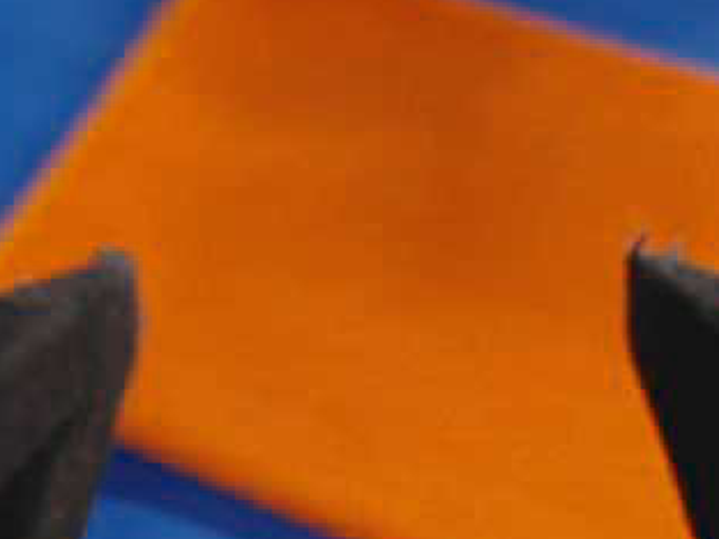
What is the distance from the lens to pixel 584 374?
326 mm

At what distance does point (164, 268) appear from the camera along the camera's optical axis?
1.109 feet

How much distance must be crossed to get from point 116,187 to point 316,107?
54 millimetres

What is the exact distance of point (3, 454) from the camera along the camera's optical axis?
4.27 inches

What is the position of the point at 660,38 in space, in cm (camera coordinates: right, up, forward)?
(7.9, 6.1, 38.5)

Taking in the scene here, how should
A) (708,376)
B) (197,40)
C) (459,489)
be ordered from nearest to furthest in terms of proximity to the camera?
1. (708,376)
2. (459,489)
3. (197,40)

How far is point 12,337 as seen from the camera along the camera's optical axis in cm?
11.5

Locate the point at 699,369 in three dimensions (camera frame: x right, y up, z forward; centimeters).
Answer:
(3.1, -0.9, 13.4)

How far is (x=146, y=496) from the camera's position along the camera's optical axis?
311 millimetres

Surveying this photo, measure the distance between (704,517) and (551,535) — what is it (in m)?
0.167

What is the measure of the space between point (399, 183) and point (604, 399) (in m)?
0.073

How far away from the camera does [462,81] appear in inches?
14.64

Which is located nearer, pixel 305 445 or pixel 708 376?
pixel 708 376

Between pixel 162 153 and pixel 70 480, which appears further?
pixel 162 153

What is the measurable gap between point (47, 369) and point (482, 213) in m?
0.238

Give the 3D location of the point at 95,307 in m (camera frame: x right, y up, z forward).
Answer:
(-0.024, -0.004, 0.135)

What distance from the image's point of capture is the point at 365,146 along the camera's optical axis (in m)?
0.359

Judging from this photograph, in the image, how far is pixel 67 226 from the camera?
0.344m

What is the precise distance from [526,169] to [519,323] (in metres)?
0.044

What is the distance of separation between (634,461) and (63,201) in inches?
5.71

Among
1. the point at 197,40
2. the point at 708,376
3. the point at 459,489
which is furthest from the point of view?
the point at 197,40

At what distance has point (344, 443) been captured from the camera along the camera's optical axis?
0.316 meters

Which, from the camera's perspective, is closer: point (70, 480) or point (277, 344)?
point (70, 480)
